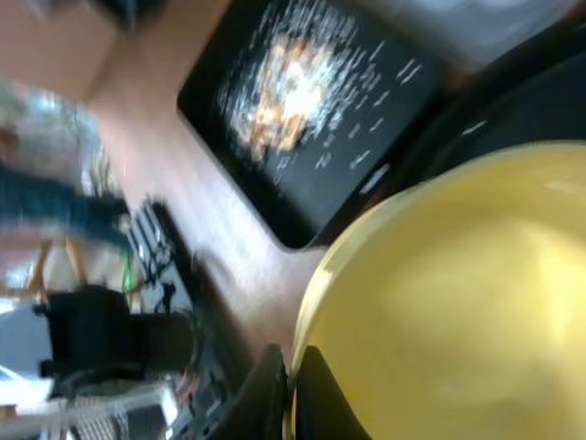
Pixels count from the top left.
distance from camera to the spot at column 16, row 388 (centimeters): 27
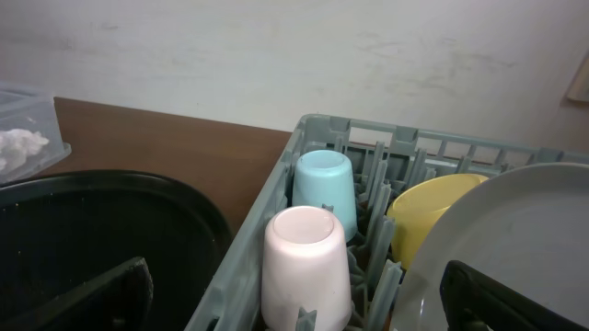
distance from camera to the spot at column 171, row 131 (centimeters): 60
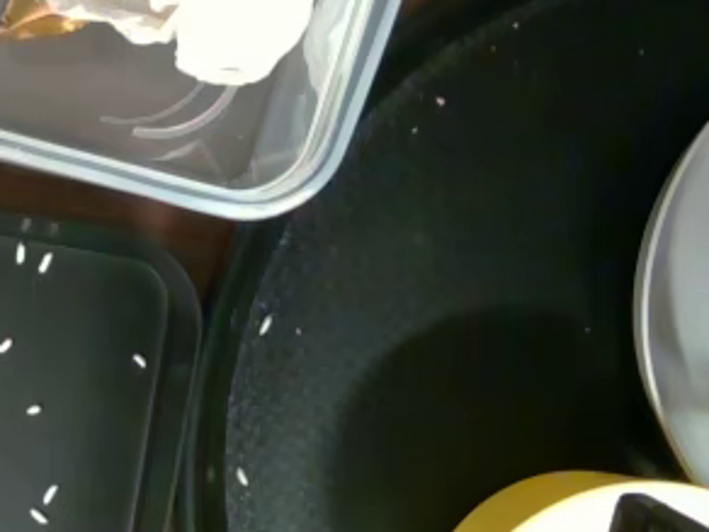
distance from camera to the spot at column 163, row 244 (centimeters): 25
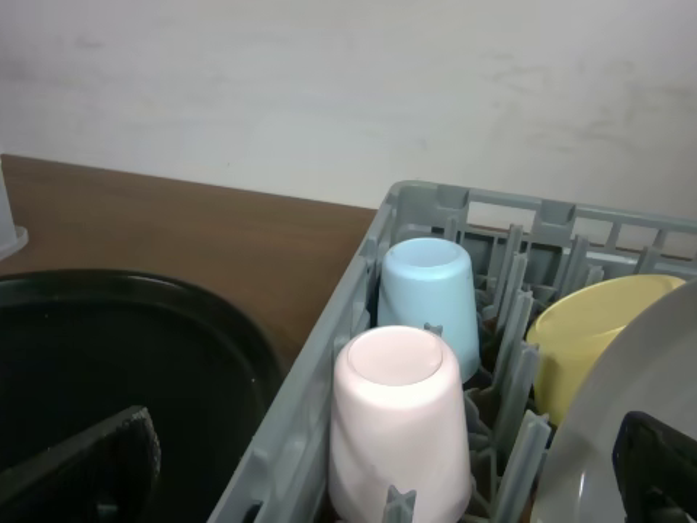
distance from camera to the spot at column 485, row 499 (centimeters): 25
